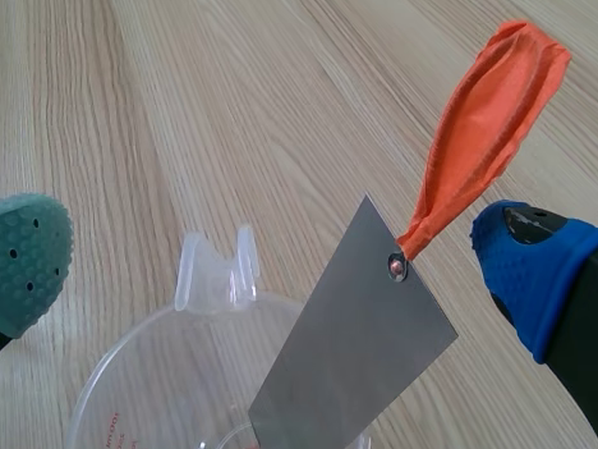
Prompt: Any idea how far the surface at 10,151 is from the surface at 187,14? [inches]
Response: Straight line: 7.8 inches.

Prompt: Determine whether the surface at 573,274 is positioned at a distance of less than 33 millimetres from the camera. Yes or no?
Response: No

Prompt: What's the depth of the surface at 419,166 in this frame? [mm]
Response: It's about 331 millimetres away.

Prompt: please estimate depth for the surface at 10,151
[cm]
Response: That's 36.9 centimetres.

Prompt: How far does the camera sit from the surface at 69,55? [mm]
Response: Approximately 434 millimetres.

